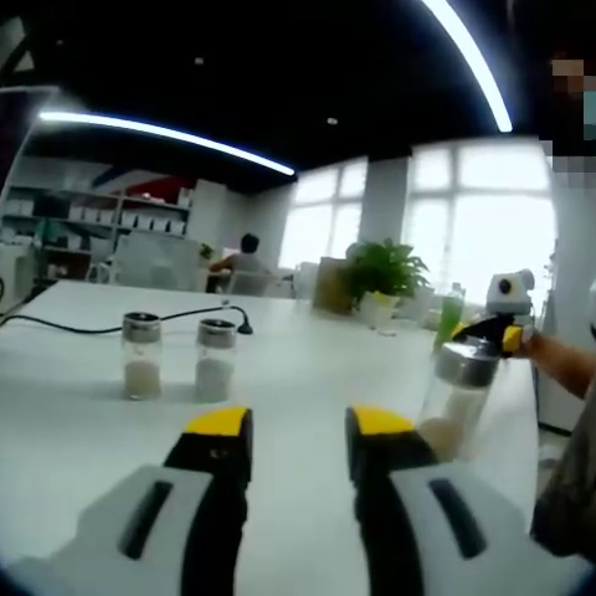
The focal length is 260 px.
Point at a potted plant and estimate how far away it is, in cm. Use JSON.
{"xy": [384, 272], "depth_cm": 102.3}
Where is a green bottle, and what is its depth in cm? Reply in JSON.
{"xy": [456, 298], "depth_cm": 65.5}
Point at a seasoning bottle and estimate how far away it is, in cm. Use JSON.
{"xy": [140, 325], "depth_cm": 22.8}
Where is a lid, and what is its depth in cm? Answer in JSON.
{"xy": [466, 363], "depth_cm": 16.6}
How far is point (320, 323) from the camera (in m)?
0.909
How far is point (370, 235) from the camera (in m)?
3.079
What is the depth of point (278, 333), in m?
0.667
